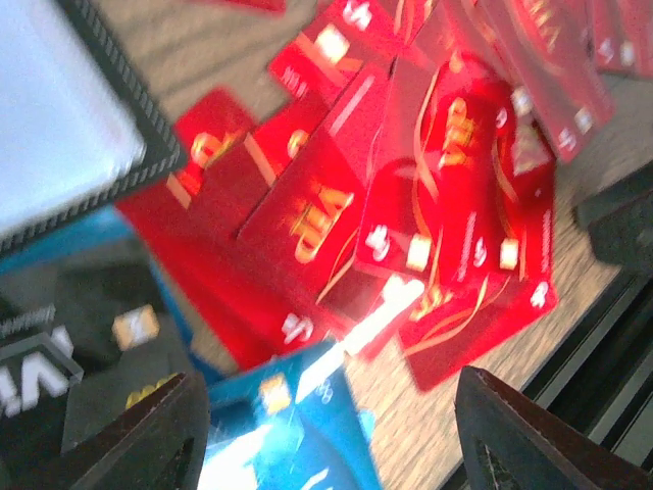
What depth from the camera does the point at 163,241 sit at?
0.124m

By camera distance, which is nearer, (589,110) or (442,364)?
(442,364)

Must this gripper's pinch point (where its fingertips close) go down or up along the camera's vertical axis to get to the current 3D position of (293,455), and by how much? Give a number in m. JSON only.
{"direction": "down", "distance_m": 0.036}

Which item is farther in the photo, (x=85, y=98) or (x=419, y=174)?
(x=419, y=174)

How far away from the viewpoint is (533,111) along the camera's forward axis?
0.603 ft

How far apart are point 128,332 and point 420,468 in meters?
0.121

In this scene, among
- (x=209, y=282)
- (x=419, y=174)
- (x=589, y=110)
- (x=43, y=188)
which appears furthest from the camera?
(x=589, y=110)

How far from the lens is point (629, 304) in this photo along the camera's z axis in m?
0.208

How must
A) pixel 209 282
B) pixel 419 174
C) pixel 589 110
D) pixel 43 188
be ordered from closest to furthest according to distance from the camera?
pixel 43 188 < pixel 209 282 < pixel 419 174 < pixel 589 110

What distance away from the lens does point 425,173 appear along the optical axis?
6.26 inches

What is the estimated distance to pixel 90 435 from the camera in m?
0.113

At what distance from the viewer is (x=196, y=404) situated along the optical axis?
0.088 m

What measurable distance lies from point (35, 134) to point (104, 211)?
26 millimetres

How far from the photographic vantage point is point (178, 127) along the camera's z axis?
0.128 m

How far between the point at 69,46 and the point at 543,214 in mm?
192

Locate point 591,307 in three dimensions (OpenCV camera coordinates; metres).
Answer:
(0.130, 0.029, 0.197)

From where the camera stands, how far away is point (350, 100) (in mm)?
149

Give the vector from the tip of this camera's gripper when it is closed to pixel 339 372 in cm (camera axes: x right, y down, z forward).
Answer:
(0.2, 1.0, 4.9)

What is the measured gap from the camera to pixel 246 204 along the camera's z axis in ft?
0.436

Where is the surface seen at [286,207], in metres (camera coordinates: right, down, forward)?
(-0.015, -0.014, 0.137)

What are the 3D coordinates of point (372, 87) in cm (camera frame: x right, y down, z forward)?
(1.6, -6.2, 15.2)

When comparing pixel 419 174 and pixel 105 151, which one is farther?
pixel 419 174

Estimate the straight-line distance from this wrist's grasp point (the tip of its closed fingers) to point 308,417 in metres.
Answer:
0.050

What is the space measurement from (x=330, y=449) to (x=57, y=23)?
15.7cm

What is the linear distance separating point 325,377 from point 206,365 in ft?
0.136

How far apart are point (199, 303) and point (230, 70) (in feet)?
0.259

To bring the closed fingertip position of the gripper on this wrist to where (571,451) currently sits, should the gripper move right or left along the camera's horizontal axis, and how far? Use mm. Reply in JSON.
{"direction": "right", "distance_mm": 34}
